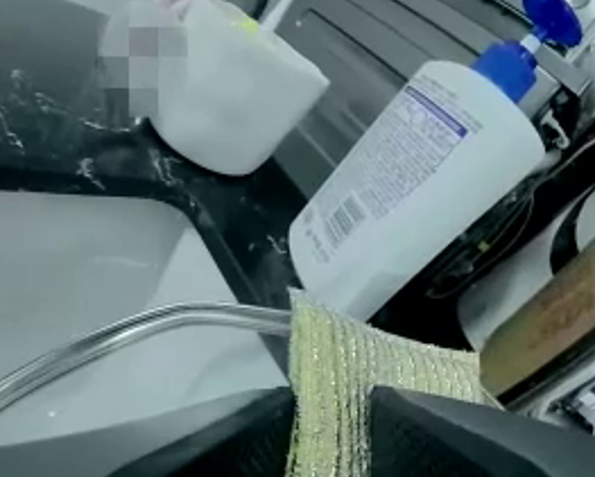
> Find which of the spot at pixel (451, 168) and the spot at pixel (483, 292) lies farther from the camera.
spot at pixel (483, 292)
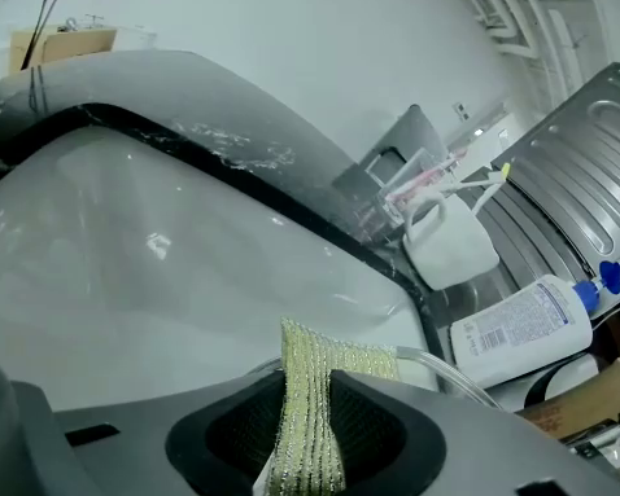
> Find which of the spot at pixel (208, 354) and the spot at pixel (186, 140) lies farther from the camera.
spot at pixel (208, 354)
